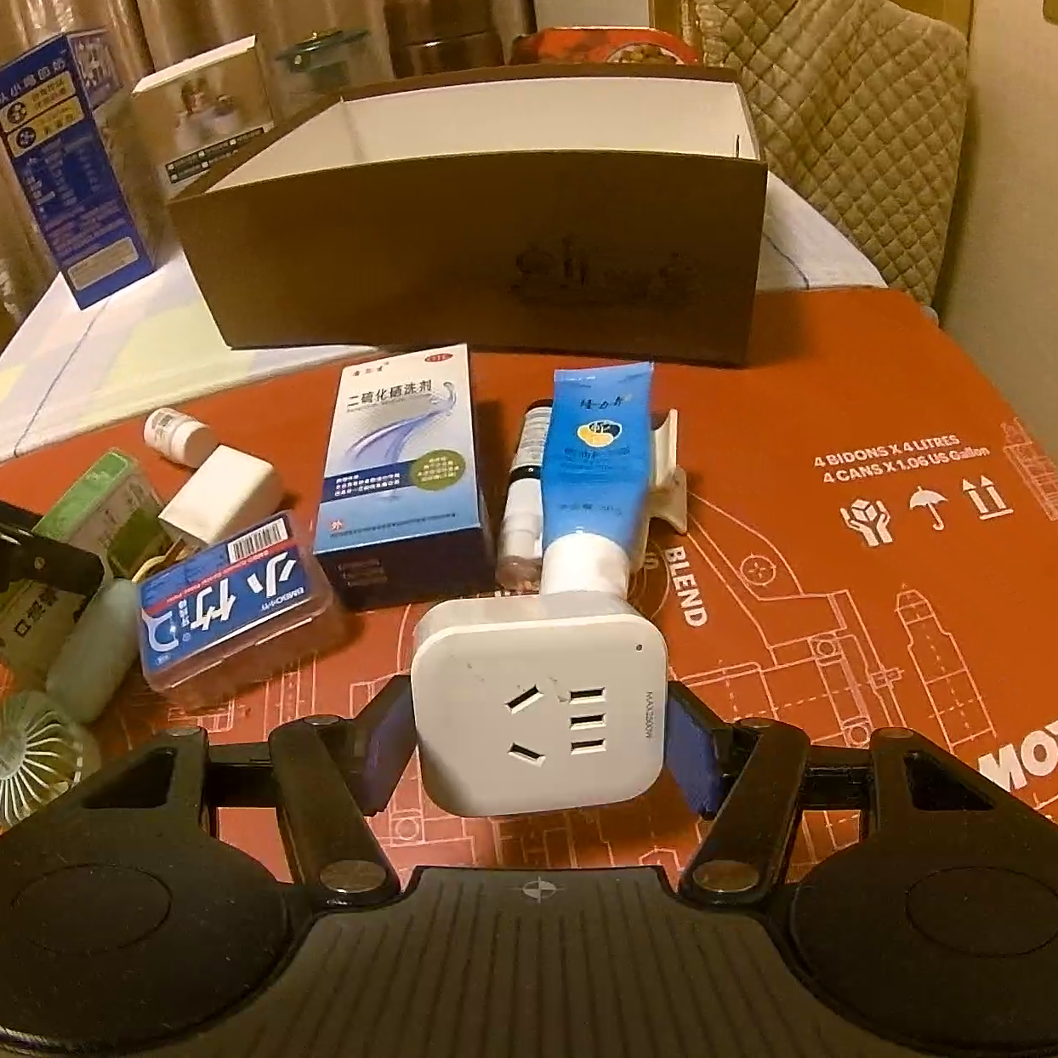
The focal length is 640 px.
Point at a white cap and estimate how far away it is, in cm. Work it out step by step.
Pixel: (587, 566)
Opposite edges: (543, 561), (628, 567)
Apparent size = √((628 - 543)² + (567 - 561)²) = 85 px
Real size ≈ 2.7 cm
Distance = focal length × real size / apparent size = 640 × 2.7 / 85 = 20.3 cm
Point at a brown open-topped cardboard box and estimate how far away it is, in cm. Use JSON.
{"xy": [471, 267], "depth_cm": 31.1}
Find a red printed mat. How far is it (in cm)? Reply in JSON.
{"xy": [923, 565], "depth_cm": 24.0}
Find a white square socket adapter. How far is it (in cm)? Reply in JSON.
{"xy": [541, 702], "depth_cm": 12.1}
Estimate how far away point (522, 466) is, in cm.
26.6
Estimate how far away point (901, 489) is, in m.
0.266
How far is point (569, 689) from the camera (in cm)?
12.1
